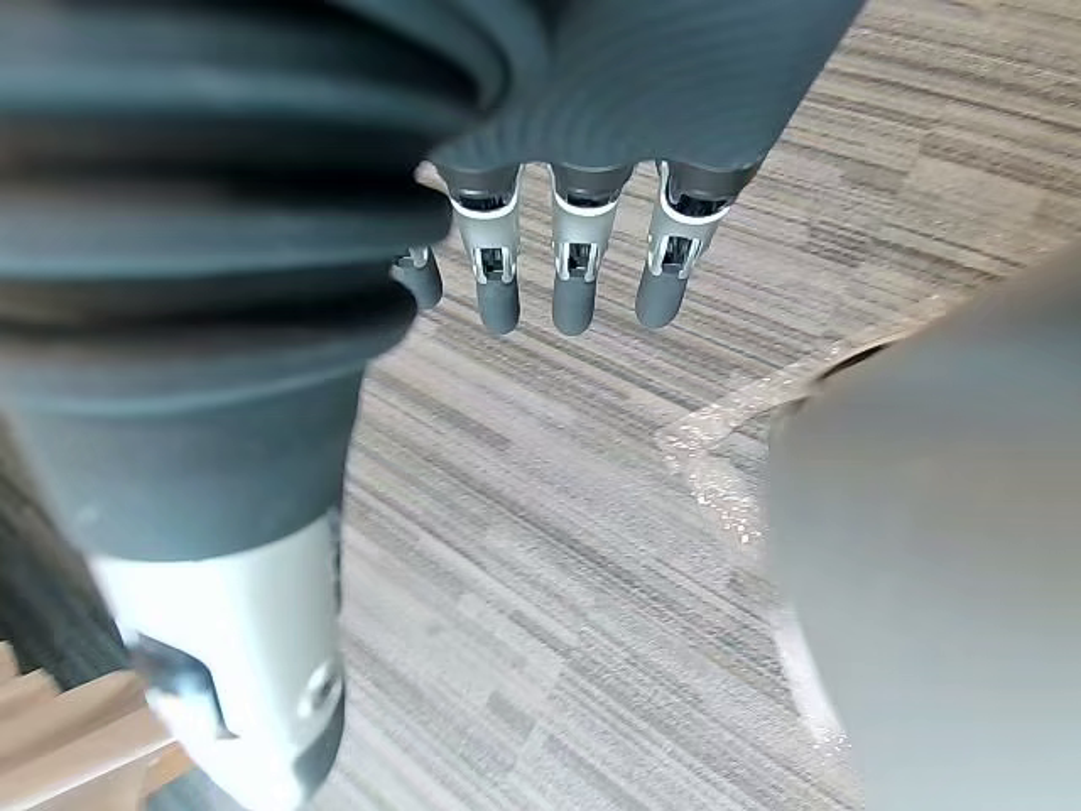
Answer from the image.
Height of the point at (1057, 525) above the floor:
48.3 centimeters.
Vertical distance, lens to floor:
58.6 centimeters.
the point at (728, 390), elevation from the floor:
0.0 centimeters.
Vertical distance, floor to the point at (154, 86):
56.4 centimeters.
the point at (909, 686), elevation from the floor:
48.0 centimeters.
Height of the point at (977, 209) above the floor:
0.0 centimeters.
